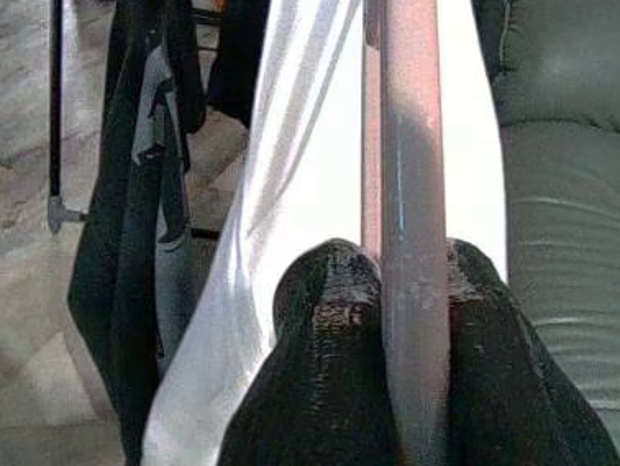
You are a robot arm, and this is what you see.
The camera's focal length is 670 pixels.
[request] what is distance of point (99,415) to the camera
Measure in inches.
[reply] about 35.3 inches
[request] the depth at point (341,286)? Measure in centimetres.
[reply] about 7.7 centimetres
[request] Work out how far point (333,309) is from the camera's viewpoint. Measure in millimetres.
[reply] about 73 millimetres
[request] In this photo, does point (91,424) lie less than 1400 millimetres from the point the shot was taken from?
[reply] yes
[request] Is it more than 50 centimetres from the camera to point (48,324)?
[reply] yes
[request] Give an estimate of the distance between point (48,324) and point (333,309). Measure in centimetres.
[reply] about 99.2 centimetres
